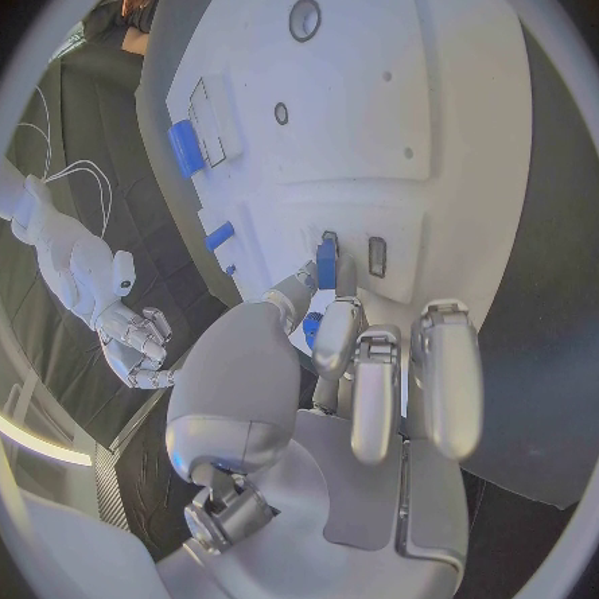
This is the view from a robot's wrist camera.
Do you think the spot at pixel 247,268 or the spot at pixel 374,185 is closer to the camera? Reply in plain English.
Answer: That's the spot at pixel 374,185.
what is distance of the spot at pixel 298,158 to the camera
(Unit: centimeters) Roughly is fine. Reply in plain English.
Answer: Its depth is about 11 centimeters.
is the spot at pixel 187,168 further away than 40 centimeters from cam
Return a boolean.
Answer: false
